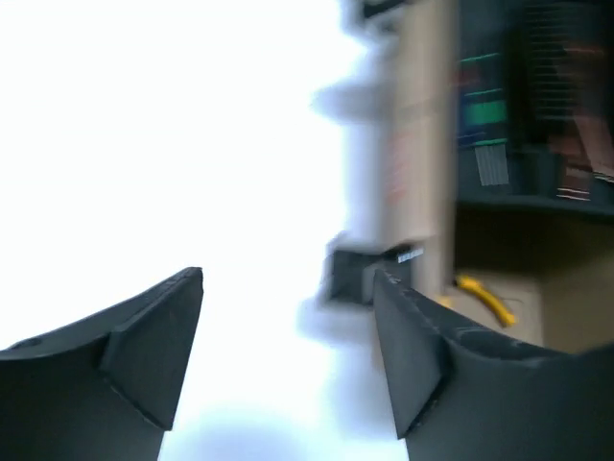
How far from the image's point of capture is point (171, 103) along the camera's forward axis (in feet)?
1.502

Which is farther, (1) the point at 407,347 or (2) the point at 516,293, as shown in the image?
(2) the point at 516,293

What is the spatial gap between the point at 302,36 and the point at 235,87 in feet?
0.404

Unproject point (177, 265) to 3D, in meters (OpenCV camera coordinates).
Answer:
(-0.134, 0.034, 0.410)

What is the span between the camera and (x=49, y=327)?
379mm

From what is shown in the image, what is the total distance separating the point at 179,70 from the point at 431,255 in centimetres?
38.9

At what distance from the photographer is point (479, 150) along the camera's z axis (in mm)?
342

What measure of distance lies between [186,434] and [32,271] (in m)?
0.233

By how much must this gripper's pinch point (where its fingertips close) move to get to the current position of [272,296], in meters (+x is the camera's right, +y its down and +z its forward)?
(-0.024, 0.051, 0.264)

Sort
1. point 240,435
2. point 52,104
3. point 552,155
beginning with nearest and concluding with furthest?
point 552,155
point 240,435
point 52,104

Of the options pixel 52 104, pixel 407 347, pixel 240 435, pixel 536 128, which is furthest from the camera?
pixel 52 104

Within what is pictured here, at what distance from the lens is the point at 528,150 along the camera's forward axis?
0.328 meters

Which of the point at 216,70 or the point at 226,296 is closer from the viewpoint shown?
the point at 226,296

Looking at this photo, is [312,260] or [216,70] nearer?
[312,260]

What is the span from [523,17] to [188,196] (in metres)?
0.379

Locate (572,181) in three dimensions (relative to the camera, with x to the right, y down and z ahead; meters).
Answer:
(0.252, -0.049, 0.345)

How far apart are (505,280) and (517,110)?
0.676 feet

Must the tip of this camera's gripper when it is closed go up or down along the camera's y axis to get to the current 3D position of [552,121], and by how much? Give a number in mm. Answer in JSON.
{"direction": "up", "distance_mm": 108}

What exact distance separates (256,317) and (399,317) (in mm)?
314

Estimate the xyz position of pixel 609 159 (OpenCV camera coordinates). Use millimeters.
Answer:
(290, -69, 349)

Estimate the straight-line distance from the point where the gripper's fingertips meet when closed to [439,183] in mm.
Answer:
178

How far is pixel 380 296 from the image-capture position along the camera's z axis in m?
0.135

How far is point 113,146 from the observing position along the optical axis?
0.435 meters

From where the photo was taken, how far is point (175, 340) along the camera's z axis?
11.8 cm

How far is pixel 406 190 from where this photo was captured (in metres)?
0.275

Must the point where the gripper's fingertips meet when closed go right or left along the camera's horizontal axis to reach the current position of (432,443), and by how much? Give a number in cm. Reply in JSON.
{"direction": "right", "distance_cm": 3.5}

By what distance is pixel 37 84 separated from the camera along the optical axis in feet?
1.456
